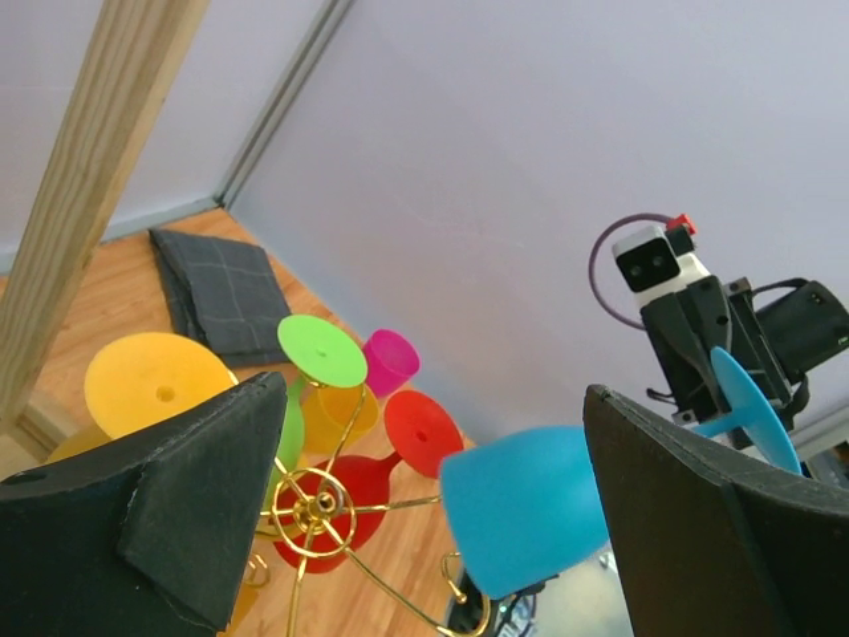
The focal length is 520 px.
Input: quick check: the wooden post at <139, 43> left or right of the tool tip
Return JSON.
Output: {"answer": "left"}
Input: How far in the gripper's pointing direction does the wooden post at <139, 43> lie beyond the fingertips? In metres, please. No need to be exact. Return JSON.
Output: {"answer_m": 0.23}
